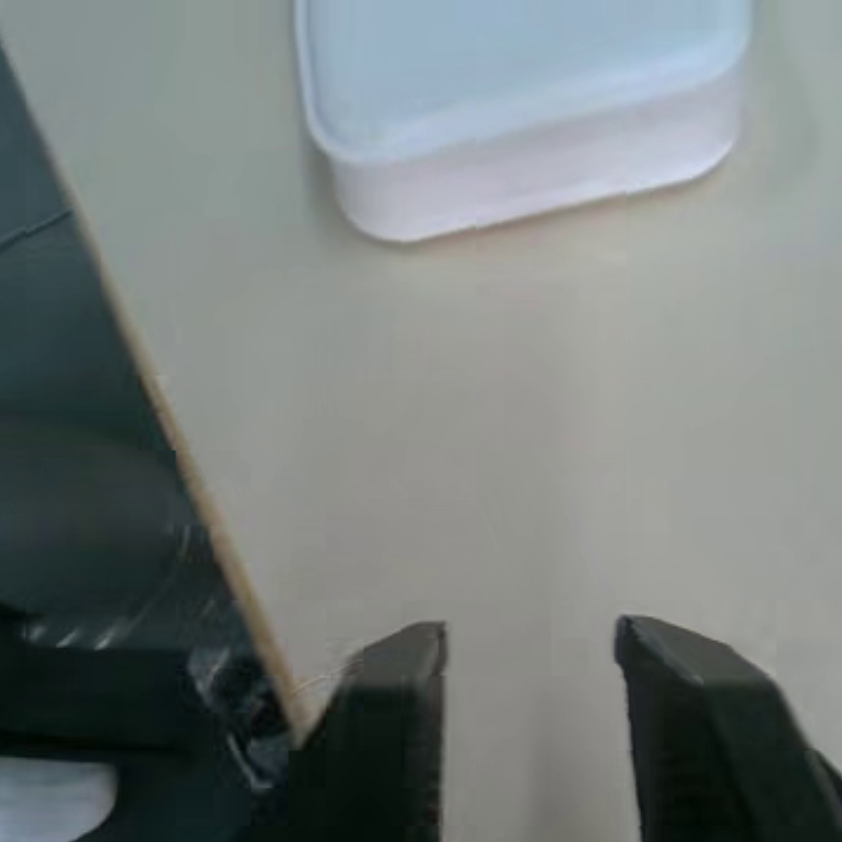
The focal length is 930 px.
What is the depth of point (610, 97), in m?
0.16
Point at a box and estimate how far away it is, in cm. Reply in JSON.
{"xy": [521, 94], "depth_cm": 16.1}
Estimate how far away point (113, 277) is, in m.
0.20
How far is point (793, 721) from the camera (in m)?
0.07
